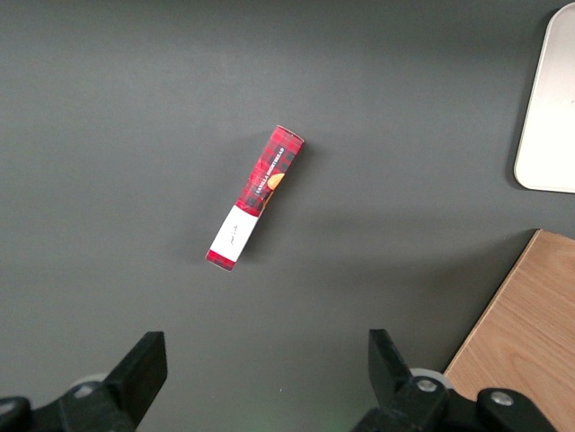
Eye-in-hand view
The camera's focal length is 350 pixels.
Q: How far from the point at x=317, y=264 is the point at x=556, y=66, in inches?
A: The straight-line distance between the point at x=556, y=66 and the point at x=317, y=264 is 18.0 in.
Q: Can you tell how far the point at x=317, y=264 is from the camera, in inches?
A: The depth of the point at x=317, y=264 is 22.9 in.
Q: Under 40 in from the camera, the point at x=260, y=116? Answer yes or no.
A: Yes.
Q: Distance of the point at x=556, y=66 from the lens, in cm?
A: The estimated depth of the point at x=556, y=66 from the camera is 50.4 cm.
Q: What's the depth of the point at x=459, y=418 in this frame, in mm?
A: The camera is separated from the point at x=459, y=418 by 94 mm.
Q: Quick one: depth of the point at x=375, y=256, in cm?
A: The distance between the lens and the point at x=375, y=256 is 57.9 cm.
